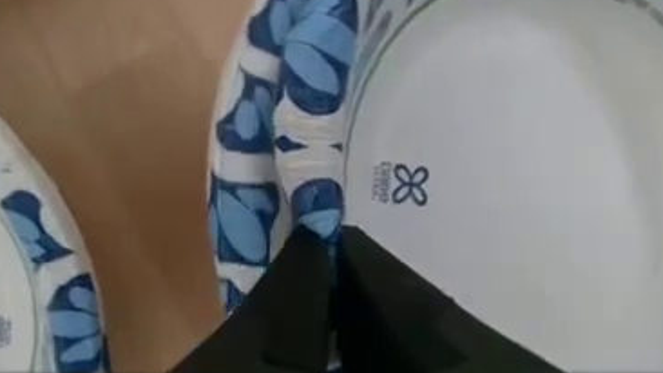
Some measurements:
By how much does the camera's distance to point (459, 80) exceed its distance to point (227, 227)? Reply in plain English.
Point (459, 80) is 0.064 meters farther back.
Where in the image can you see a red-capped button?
I can't answer that: there isn't a red-capped button in the photo.
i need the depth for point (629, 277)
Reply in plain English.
About 0.194 meters from the camera.
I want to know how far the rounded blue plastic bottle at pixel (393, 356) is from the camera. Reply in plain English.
I don't see the rounded blue plastic bottle anywhere in the frame.
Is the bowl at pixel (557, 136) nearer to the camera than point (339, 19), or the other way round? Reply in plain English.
Looks like point (339, 19).
